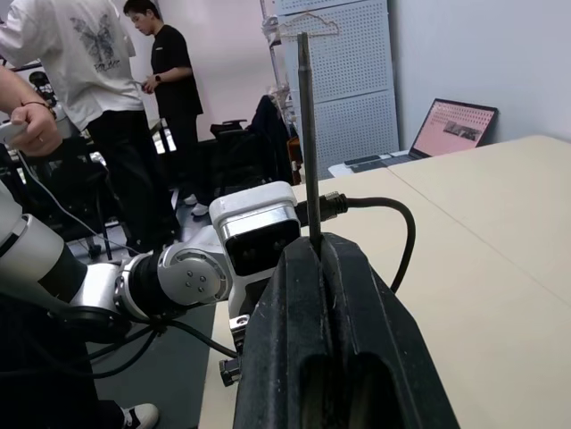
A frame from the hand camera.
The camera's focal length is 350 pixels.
(1) Measure the straight-line distance from the point at <437, 133> to the point at <61, 29>. [mm]
Solution: ~1484mm.
(2) Camera distance of the point at <480, 257>? [mm]
Solution: ~465mm.
(3) Which is nearer in depth, the point at <61, 29> or the point at <304, 313>?
Solution: The point at <304, 313>.
(4) Please determine how far apart the point at <455, 231> and the point at <75, 322> are. [mm]
Solution: ~513mm.
(5) Need the farther of the point at <437, 133> and the point at <38, 278> from the camera.
Solution: The point at <437, 133>.
(6) is the point at <75, 322> more distant from the lens than the point at <455, 231>
Return a boolean.
Solution: False
(7) In three-dimensional space, how far apart are the point at <38, 278> and the point at <304, 313>? [mm]
Solution: ~332mm.
